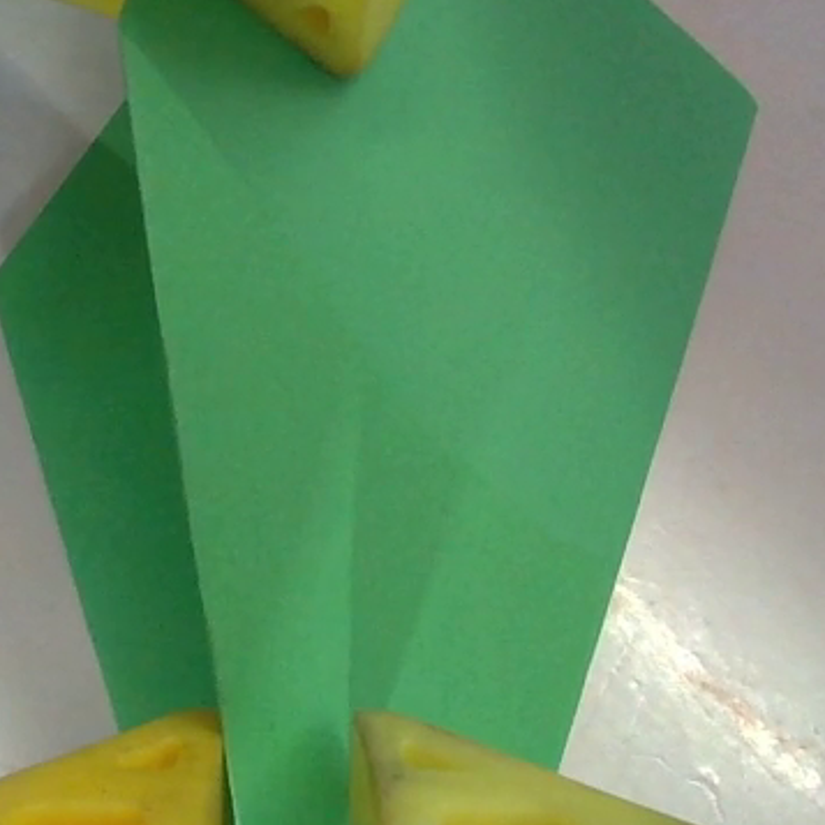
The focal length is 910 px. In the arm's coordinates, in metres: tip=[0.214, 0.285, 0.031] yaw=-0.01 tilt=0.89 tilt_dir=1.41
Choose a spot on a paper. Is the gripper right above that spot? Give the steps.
Paper: at (428, 338)
Where the gripper would land: (293, 756)
Error right in the picture: about 0.020 m
Error up in the picture: about 0.055 m
Picture right, in the arm's axes = (cos(yaw), sin(yaw)) = (cos(-0.01), sin(-0.01)) = (1.000, -0.010)
Picture up, in the arm's axes = (-sin(yaw), cos(yaw)) = (0.010, 1.000)
Move = error right * picture right + error up * picture up = 0.020 * (1.000, -0.010) + 0.055 * (0.010, 1.000) = (0.021, 0.055) m
Goal = tip + move = (0.214, 0.285) + (0.021, 0.055) = (0.235, 0.340) m
Length of the move = sqrt(0.021^2 + 0.055^2) = 0.059 m
Lined up (within 0.02 m)? 0.059 >= 0.02, so no
